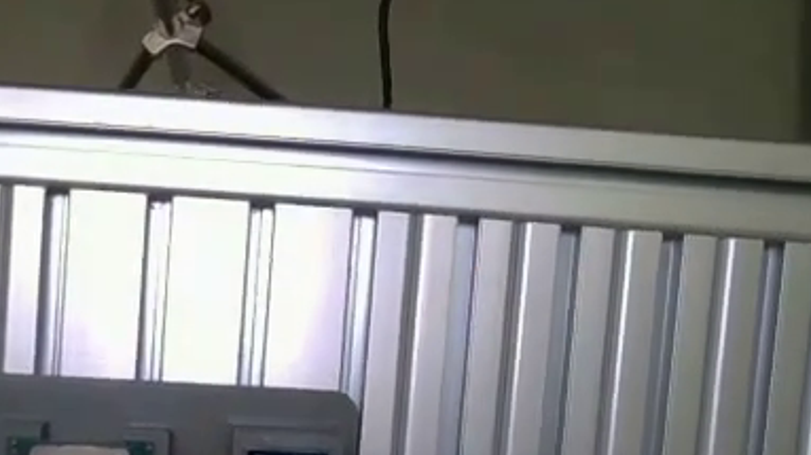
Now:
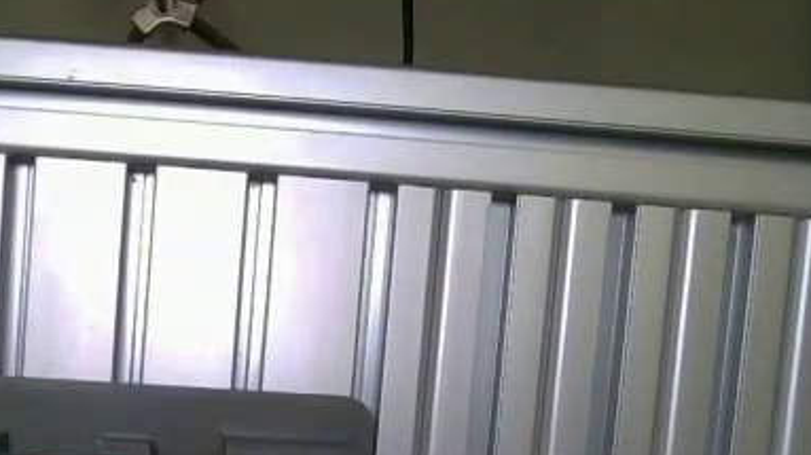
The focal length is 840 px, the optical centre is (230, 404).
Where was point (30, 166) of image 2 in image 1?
[65, 196]
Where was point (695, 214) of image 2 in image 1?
[633, 234]
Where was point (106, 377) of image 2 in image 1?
[131, 375]
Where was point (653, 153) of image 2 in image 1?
[597, 183]
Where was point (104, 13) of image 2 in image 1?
[115, 31]
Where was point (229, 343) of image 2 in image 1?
[235, 346]
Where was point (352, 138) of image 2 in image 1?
[338, 172]
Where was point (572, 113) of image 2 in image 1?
[526, 149]
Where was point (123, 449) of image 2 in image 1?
[146, 436]
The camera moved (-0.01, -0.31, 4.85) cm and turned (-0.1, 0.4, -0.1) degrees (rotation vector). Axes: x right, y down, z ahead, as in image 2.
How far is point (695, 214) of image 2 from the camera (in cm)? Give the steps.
Match in image 1: (633, 234)
Lens distortion: small
Without the rotation = (633, 234) rotated by (0.1, -0.4, 0.1) degrees = (626, 234)
Shift in x = 626 - 695 = -69 px
Pixels from centre = 626 - 230 = 396 px
Depth = (focal length * move right - pixels from centre * move ahead) / shift = (840 * (-0.01) - 396 * 4.85) / (-69) = (-8.4 - 1920.6) / (-69) = -1929 / (-69) = 28.0 cm
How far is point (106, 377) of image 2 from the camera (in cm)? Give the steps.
Match in image 1: (131, 375)
Lens distortion: small
Without the rotation = (131, 375) rotated by (0.1, -0.4, 0.1) degrees = (125, 373)
Shift in x = 125 - 106 = 19 px
Pixels from centre = 125 - 230 = -105 px
Depth = (focal length * move right - pixels from centre * move ahead) / shift = (840 * (-0.01) - (-105) * 4.85) / 19 = (-8.4 - (-509.25)) / 19 = 500.85 / 19 = 26.4 cm
